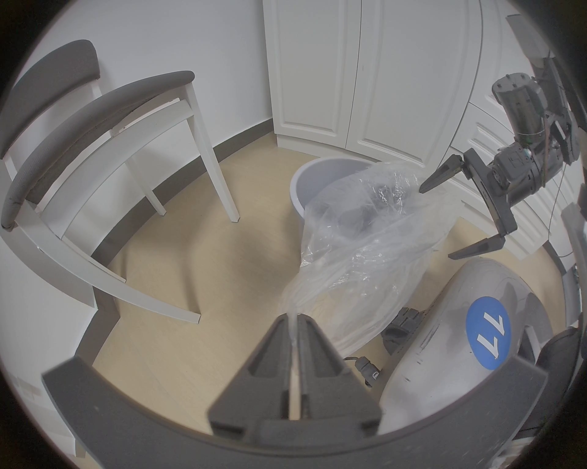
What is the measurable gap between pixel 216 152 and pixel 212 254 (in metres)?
0.591

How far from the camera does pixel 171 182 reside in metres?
0.587

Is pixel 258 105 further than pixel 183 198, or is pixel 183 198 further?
pixel 258 105

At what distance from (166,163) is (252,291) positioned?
0.648 meters

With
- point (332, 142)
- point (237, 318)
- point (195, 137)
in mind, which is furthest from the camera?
point (332, 142)

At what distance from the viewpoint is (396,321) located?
24.6 centimetres

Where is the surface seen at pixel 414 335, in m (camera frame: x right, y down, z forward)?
(0.152, 0.127, 0.147)

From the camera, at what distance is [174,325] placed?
32.4cm

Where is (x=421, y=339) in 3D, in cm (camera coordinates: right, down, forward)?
(14.7, 12.1, 13.0)

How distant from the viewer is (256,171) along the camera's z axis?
0.703 metres

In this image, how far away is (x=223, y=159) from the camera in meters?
0.784

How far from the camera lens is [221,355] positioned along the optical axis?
0.961 feet

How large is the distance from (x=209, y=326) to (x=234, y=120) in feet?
3.120

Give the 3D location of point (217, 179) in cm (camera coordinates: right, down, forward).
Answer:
(-20.3, -14.6, 38.1)

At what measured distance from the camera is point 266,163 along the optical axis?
29.23 inches

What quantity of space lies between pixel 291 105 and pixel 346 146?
32.1 cm

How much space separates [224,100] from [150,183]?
1.768 ft

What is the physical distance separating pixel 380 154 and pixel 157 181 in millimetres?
956

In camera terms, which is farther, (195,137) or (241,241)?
(241,241)

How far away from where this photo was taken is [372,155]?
0.601 metres

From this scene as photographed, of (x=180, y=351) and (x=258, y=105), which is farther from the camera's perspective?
(x=258, y=105)

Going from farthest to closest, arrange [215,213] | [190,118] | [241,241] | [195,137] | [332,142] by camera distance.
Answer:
1. [332,142]
2. [215,213]
3. [241,241]
4. [195,137]
5. [190,118]

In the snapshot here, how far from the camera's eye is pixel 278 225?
0.511 m
